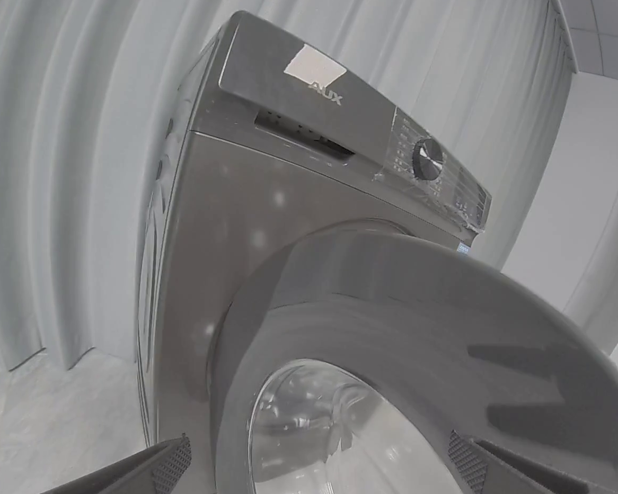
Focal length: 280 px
In this picture, how far from the camera is the spot at pixel (548, 181) in inches?
78.5
If you measured straight from the spot at pixel (379, 195) to the spot at pixel (511, 87) with a ruler, what would you get in inches?
67.5
In this image, which is closer: the spot at pixel (511, 87) or the spot at pixel (228, 135)?
spot at pixel (228, 135)
Guess how far the spot at pixel (150, 130) is from the lens. (Unit: inches)
23.2
